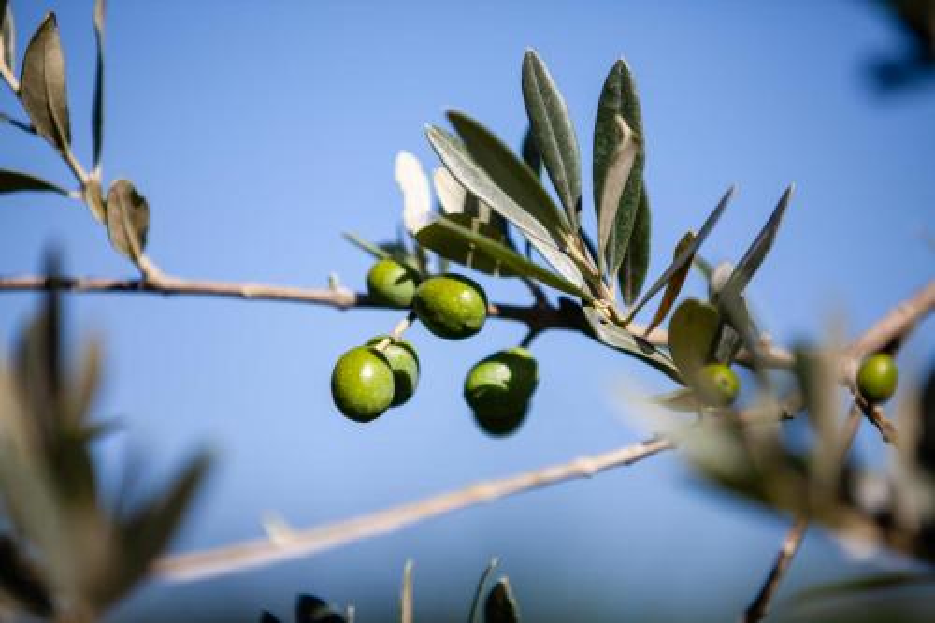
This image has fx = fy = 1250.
Prompt: Can you tell how much farther the camera is from the green olive located at (502,390) than from the surface at (4,371) (inches)?
Response: Approximately 5.0 inches.

Prompt: I'd like the distance from the camera to the olive leaf located at (606,156). Measure in inches.
Response: 11.8 inches.

Prompt: What's the camera depth reading for the surface at (870,521) (inches)?
Response: Somewhere near 7.9 inches.

Prompt: More than 14 inches between the camera and the surface at (784,483)?
Response: No.

Prompt: How far is the surface at (30,459) from me, looking through this camera (inches)?
Response: Around 7.9 inches.

